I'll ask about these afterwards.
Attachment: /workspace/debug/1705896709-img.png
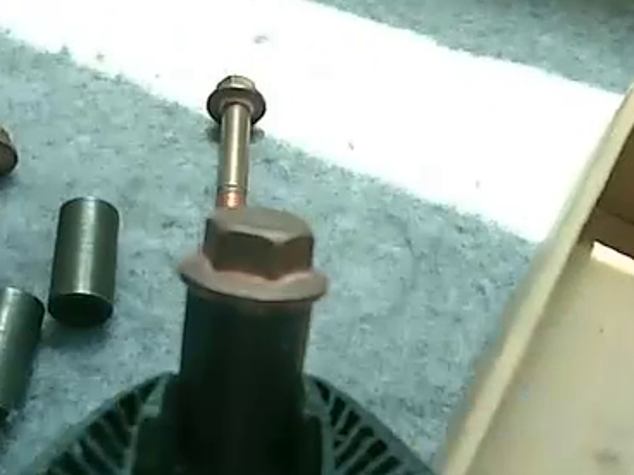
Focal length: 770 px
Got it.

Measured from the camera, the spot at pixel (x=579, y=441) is 213 mm away.
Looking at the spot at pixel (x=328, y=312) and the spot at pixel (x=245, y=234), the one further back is the spot at pixel (x=328, y=312).
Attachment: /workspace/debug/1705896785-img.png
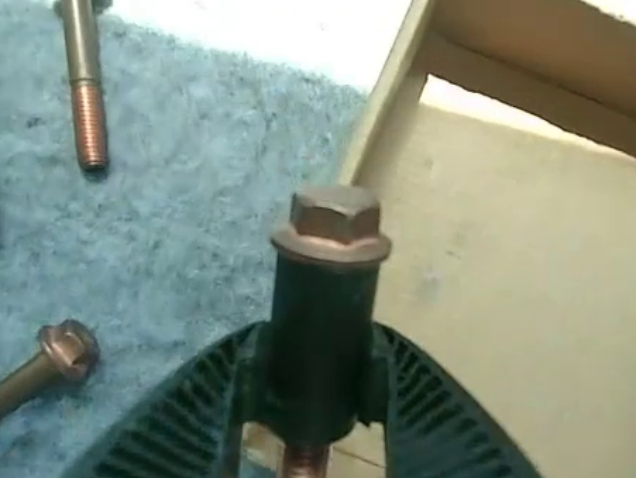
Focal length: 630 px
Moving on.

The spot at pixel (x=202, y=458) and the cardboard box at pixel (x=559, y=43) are 179 mm apart.
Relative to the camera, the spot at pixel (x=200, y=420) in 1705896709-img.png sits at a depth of 111 mm.
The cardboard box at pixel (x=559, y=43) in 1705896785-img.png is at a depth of 206 mm.
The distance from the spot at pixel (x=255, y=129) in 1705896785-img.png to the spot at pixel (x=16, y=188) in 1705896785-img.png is 81 mm.
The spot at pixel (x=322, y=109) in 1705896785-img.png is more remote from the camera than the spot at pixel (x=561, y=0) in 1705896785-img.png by 38 mm.
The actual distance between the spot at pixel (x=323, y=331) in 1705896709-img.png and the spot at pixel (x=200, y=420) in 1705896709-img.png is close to 115 mm.
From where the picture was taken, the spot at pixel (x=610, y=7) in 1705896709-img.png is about 347 mm away.
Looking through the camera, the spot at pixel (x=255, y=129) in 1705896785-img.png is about 223 mm away.
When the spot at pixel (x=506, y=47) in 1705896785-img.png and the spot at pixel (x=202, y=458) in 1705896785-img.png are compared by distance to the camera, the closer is the spot at pixel (x=202, y=458) in 1705896785-img.png.
